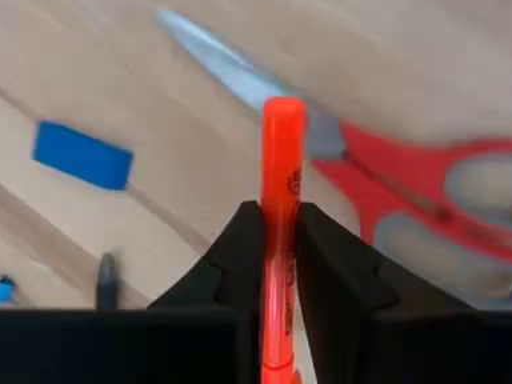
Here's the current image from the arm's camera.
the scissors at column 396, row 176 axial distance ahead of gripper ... 6.6 centimetres.
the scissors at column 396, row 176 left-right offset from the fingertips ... Right 5.6 centimetres.
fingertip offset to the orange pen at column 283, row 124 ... Right 0.0 centimetres, up 2.7 centimetres, back 0.7 centimetres.
